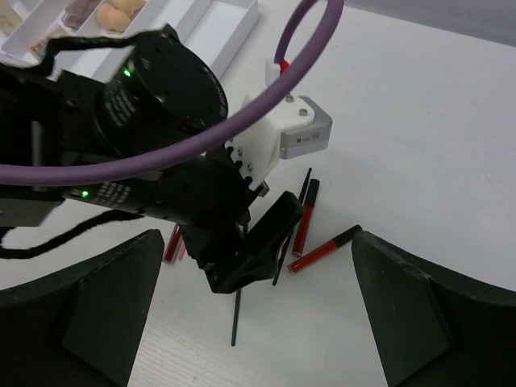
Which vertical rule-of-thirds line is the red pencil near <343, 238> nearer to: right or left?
right

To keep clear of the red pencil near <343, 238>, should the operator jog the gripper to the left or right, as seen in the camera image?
left

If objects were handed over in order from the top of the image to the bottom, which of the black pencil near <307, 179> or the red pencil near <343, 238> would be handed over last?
the red pencil

